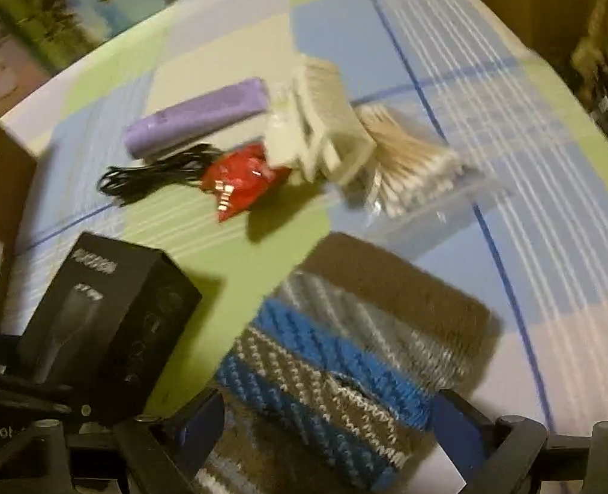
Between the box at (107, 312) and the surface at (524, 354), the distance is 19.1 centimeters.
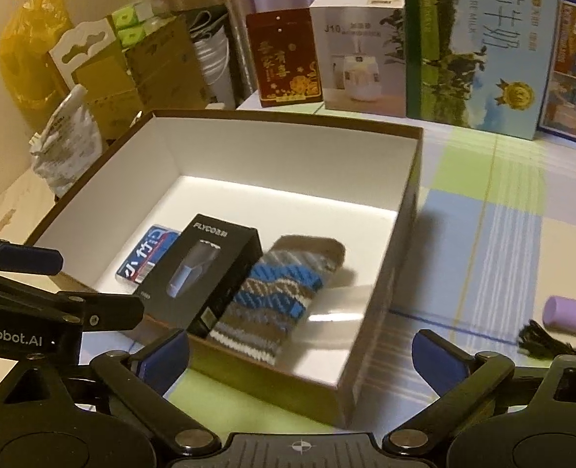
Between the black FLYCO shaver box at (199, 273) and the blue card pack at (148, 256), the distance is 8.5 centimeters.
